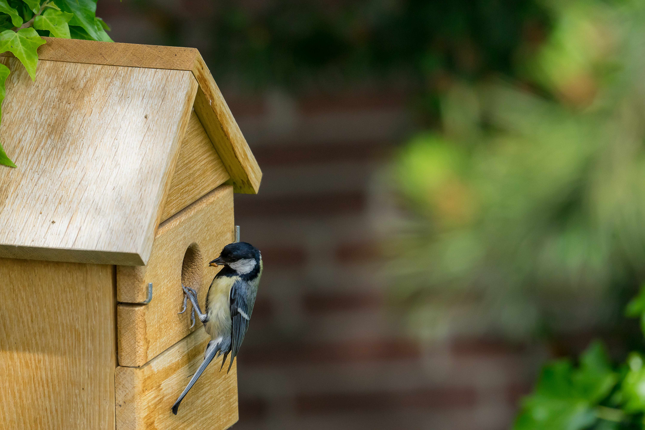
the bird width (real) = 5.2 cm
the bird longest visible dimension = 13.0 cm
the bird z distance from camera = 72.5 cm
